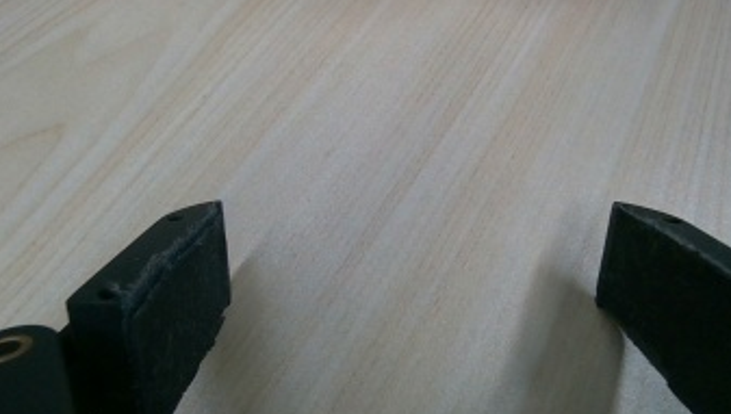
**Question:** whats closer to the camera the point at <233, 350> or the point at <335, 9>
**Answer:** the point at <233, 350>

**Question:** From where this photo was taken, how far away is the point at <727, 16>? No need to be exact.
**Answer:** 14 centimeters

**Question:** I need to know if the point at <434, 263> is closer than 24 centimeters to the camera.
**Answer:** yes

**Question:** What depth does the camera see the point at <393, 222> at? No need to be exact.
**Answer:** 11 centimeters

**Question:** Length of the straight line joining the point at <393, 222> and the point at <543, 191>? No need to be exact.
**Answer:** 4 centimeters

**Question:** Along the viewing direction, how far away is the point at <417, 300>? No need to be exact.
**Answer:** 10 centimeters

